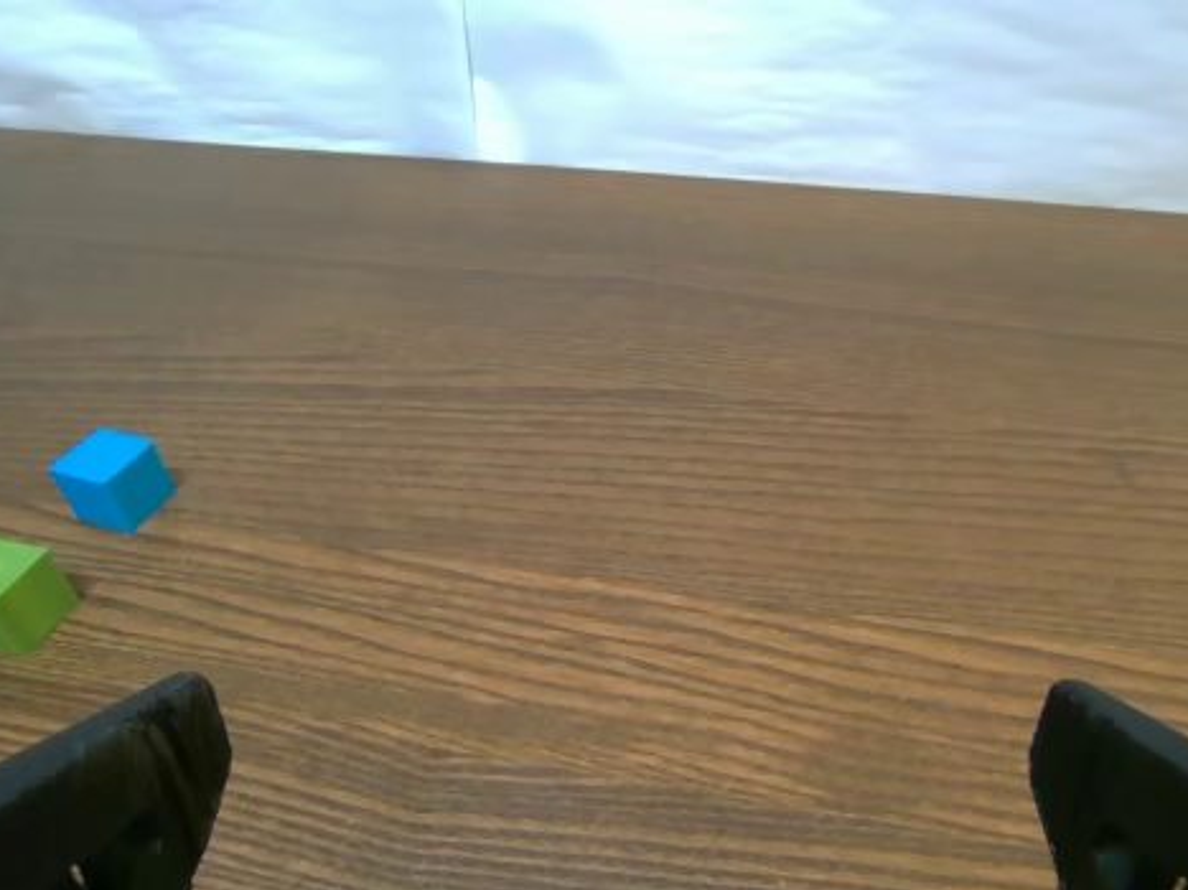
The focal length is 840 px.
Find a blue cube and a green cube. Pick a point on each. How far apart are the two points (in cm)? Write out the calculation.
Blue cube: pixel (113, 481), depth ≈ 30.3 cm
Green cube: pixel (1, 596), depth ≈ 26.0 cm
Offset in the image plane ≈ 3.6 cm
Depth offset = 30.3 - 26.0 = 4.3 cm
Total distance = √(offset in the image plane² + depth offset²) = √(3.6² + 4.3²) = 5.6 cm
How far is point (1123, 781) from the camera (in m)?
0.080
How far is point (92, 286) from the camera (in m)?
0.462
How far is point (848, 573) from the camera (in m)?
0.302
